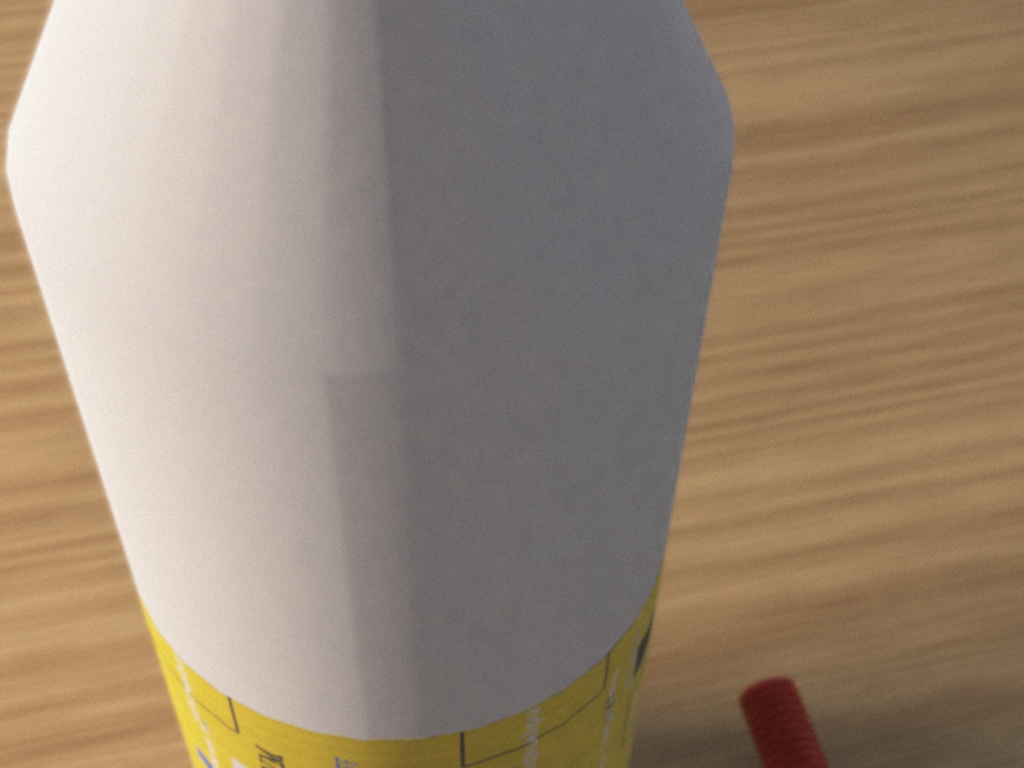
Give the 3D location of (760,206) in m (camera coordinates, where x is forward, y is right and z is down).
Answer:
(0.516, 0.092, -0.066)

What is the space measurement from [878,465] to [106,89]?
0.336 metres

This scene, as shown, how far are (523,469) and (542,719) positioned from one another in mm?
63

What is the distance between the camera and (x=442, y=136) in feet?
0.442

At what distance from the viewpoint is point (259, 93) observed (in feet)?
0.436

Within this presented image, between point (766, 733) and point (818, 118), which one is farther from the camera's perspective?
point (818, 118)

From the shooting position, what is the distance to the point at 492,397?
0.148m

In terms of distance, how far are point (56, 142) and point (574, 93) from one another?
0.056m

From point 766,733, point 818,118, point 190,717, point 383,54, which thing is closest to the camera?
point 383,54

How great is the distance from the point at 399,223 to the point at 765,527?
30.0 centimetres

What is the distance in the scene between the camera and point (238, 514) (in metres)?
0.164

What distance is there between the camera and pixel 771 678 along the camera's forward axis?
353 mm

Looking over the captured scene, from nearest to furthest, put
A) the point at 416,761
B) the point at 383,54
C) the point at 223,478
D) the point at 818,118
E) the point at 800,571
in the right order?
the point at 383,54 → the point at 223,478 → the point at 416,761 → the point at 800,571 → the point at 818,118

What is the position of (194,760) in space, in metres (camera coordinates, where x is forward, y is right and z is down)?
(0.250, -0.057, 0.068)

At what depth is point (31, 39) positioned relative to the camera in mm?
578

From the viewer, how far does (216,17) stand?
13.2 cm

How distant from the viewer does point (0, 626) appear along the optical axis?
39.0 cm

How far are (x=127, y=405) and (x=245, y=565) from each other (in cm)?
2.6

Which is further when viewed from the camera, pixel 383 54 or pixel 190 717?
pixel 190 717

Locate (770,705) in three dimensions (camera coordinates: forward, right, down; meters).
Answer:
(0.350, 0.065, 0.081)

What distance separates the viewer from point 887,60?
0.580 m

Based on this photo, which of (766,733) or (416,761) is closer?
(416,761)

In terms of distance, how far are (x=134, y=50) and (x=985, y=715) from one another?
31.6 cm
